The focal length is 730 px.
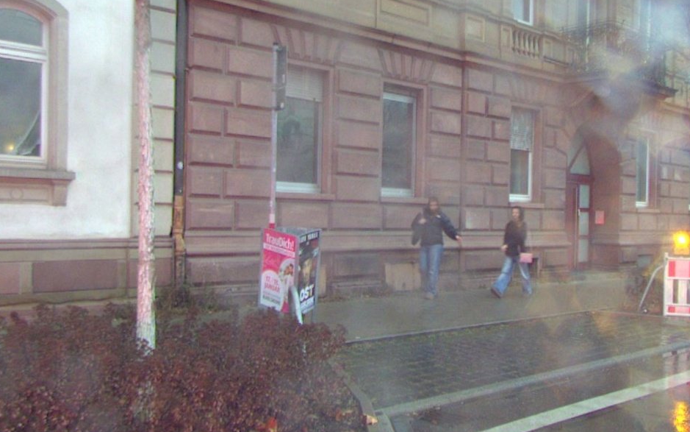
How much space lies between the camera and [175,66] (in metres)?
9.89

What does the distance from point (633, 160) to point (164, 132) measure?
12.8 meters

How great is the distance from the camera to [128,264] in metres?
9.49

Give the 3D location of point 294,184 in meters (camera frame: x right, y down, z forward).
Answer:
(-0.81, -0.48, 11.56)

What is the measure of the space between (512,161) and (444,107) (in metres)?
2.50

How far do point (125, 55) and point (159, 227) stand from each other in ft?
7.32

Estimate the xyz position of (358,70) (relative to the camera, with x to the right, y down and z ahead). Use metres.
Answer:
(0.23, -2.31, 12.12)

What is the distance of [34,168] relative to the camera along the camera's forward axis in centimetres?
859

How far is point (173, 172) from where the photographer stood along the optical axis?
990 cm

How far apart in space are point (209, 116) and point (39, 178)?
250 cm

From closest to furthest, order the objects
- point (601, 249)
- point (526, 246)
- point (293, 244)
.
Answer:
1. point (293, 244)
2. point (526, 246)
3. point (601, 249)

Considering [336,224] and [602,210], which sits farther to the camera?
[602,210]

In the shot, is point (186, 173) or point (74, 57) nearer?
point (74, 57)

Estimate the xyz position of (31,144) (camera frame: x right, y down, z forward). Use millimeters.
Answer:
(-3877, -850, 8893)

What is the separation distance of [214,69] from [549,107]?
8.38 m

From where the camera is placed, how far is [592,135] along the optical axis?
18321 millimetres

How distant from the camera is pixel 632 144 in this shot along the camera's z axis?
1823 centimetres

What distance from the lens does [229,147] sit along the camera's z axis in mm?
10439

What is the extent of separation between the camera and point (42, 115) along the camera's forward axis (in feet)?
29.3

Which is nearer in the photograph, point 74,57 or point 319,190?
point 74,57

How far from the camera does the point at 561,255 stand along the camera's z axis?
52.7 feet

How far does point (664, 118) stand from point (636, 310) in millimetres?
9156

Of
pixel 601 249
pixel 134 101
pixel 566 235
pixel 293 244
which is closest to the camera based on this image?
pixel 293 244
